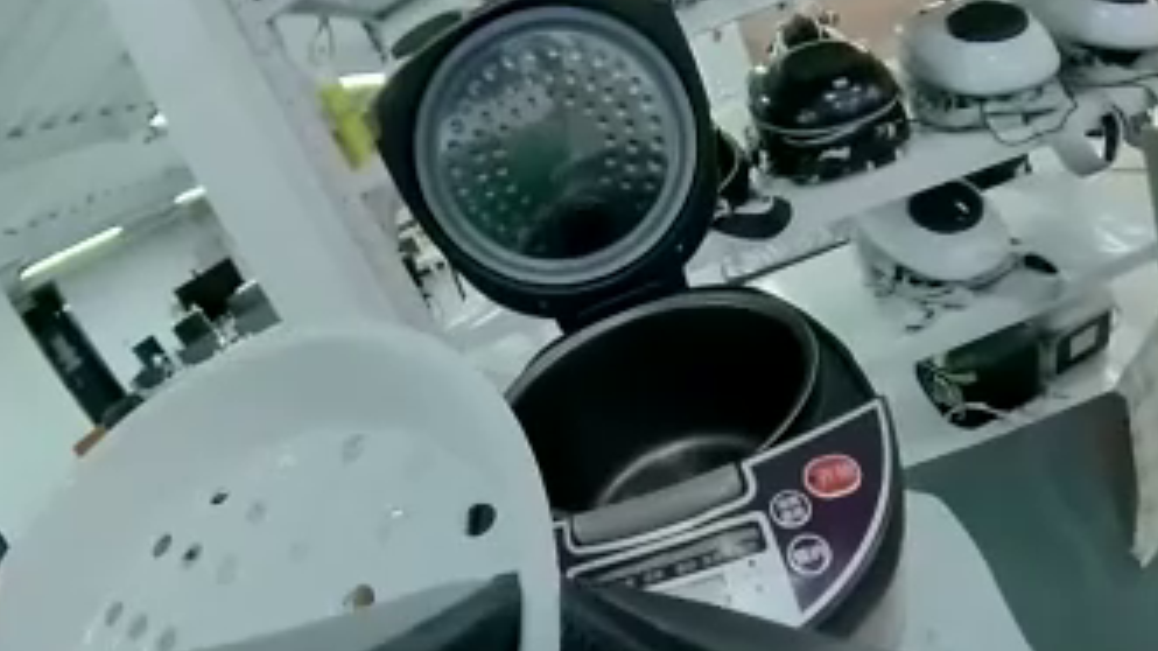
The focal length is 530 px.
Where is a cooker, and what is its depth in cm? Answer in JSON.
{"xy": [715, 449], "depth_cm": 46.5}
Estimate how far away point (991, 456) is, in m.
1.08
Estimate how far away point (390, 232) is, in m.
1.18
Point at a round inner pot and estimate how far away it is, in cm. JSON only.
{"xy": [669, 393], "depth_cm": 46.5}
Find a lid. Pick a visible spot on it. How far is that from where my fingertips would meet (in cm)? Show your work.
Where the fingertips would meet: pixel (504, 573), depth ≈ 10.7 cm
Lid: pixel (544, 141), depth ≈ 43.1 cm
Ahead = object depth - fingertip depth = 43.1 - 10.7 = 32.4 cm
Right of the fingertips ≈ 1.3 cm
Down from the fingertips ≈ -20.8 cm
Distance = sqrt(ahead^2 + right^2 + down^2) = sqrt(32.4^2 + 1.3^2 + (-20.8)^2) = 38.5 cm
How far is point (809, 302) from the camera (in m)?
1.39
